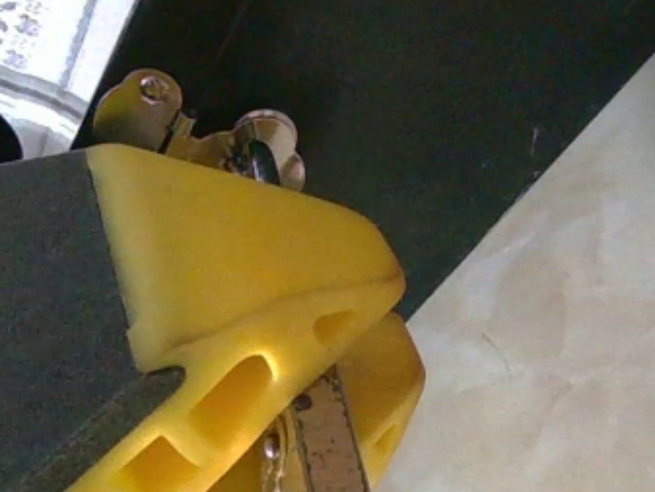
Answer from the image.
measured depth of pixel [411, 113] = 5 in.
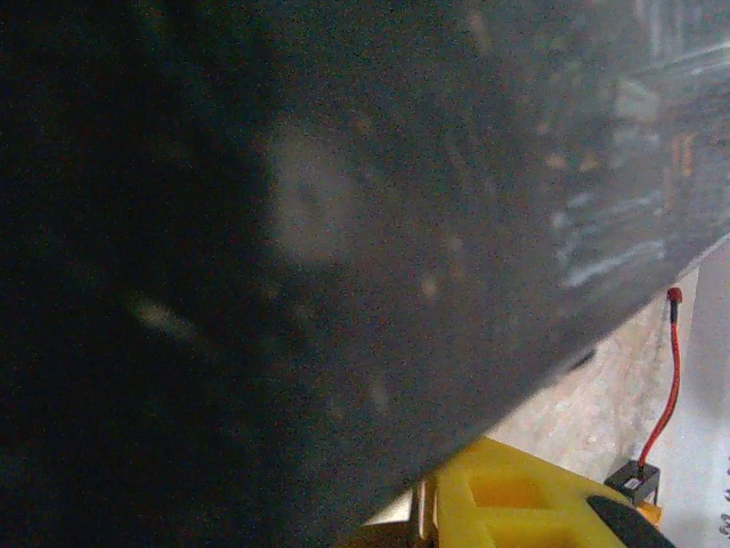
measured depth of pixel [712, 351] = 20 in.
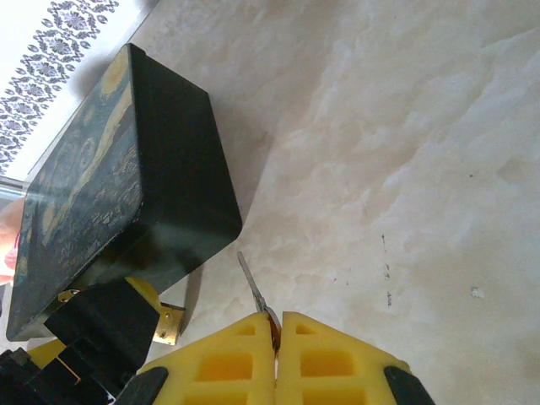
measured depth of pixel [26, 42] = 21 in.
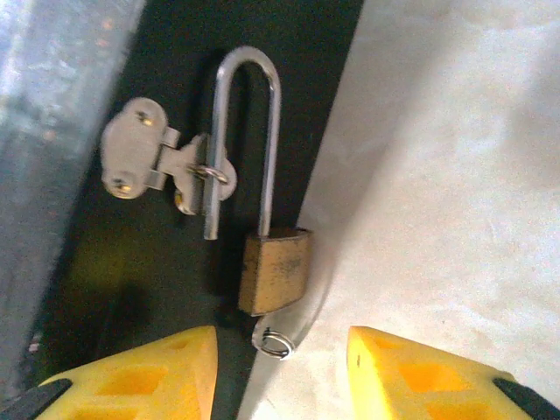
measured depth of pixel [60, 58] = 4 in.
